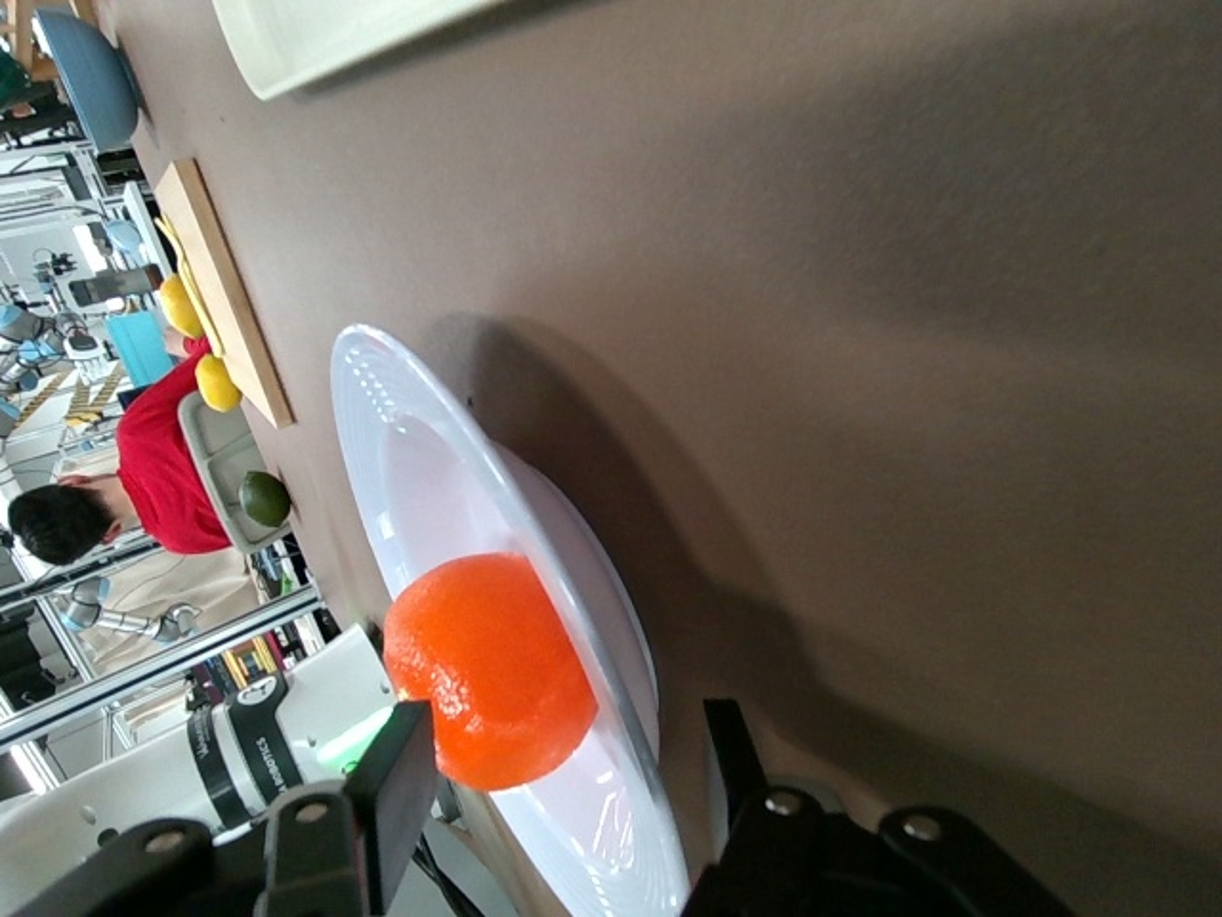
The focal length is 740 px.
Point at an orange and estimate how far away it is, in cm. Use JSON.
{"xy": [478, 644], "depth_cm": 19.2}
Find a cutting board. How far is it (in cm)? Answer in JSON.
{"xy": [184, 201], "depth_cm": 64.5}
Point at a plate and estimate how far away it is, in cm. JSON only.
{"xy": [434, 486], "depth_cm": 27.6}
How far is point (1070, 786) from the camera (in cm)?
10.8
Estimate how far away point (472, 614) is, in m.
0.196
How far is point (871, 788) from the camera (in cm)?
14.8
